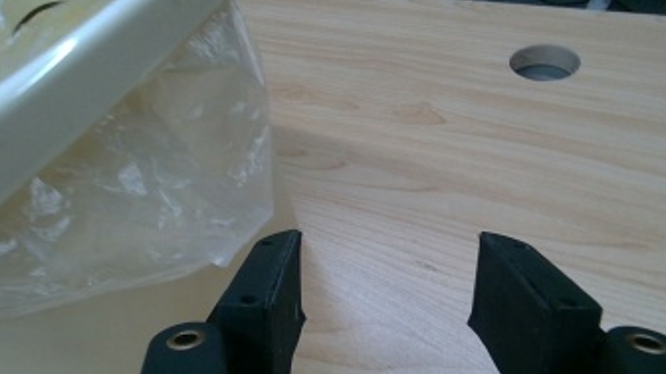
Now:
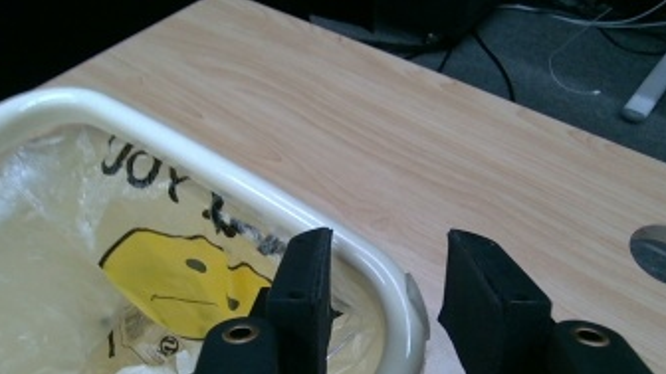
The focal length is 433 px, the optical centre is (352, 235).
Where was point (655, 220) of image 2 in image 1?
[530, 43]
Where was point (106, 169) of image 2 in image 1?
out of view
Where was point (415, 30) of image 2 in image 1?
hidden
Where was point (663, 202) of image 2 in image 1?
[537, 31]
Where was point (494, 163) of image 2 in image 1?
[391, 36]
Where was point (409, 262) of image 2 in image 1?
[321, 113]
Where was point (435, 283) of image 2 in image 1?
[344, 122]
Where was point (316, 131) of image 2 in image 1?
hidden
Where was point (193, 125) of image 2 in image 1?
hidden
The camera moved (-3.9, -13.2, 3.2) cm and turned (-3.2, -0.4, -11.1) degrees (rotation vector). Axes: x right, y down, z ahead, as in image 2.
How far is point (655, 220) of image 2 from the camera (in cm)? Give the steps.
Same point in image 1: (530, 43)
Lens distortion: small
Corrected for the turn = (530, 43) rotated by (3.2, 0.4, 11.1) degrees = (575, 52)
Parallax in y = 52 - 220 = -168 px
Pixels from centre = 52 - 235 = -183 px
Depth = (focal length * move down - pixels from centre * move ahead) / parallax = (433 * (-13.2) - (-183) * 3.2) / (-168) = (-5715.6 - (-585.6)) / (-168) = -5130 / (-168) = 30.5 cm
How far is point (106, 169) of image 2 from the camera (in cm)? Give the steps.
Same point in image 1: out of view, so can't triangulate
Estimated depth ≈ 14.3 cm
